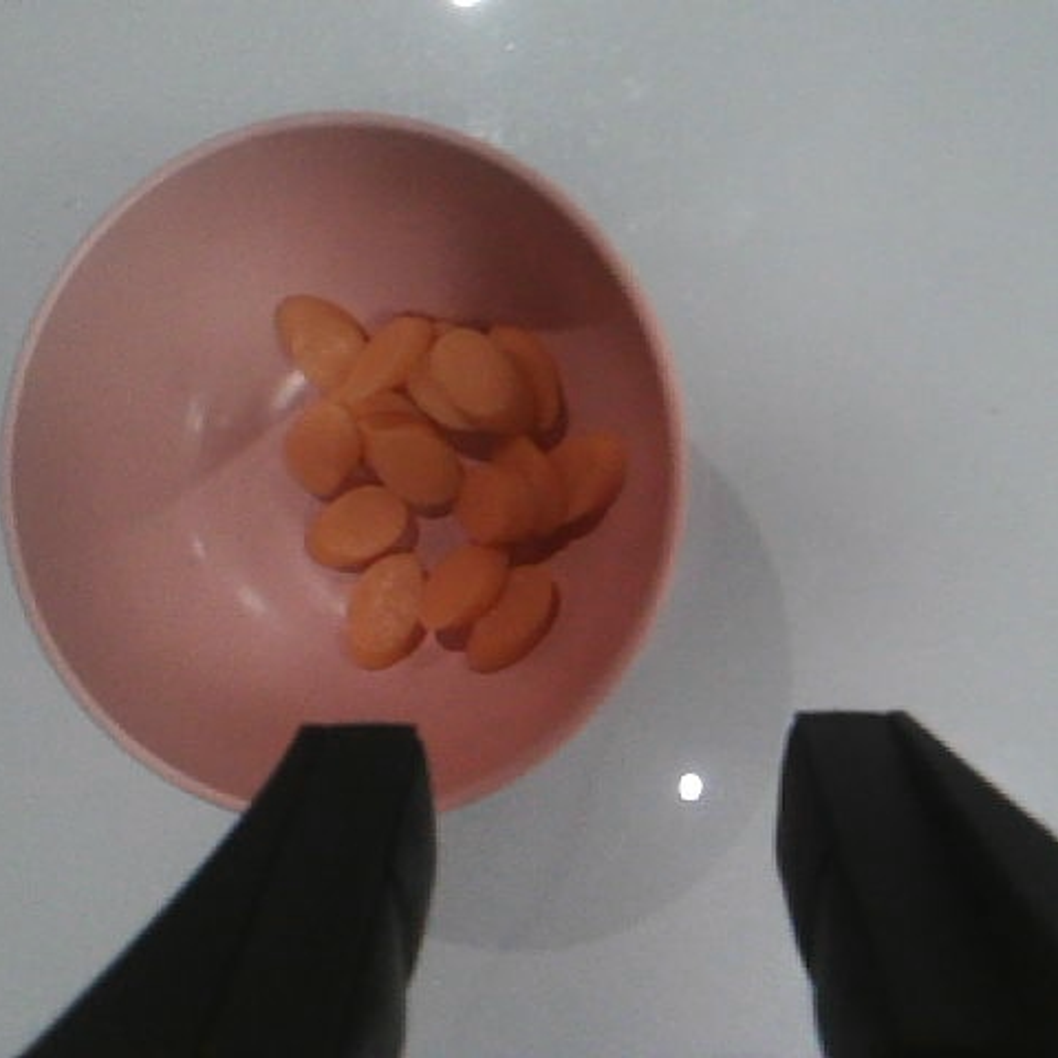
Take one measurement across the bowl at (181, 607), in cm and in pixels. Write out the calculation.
True size ≈ 13.4 cm
Edges: (1, 456), (682, 463)
Apparent size = √((682 − 1)² + (463 − 456)²) = 681 px
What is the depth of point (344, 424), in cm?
24.7
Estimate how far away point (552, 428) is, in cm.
24.6
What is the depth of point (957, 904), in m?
0.09
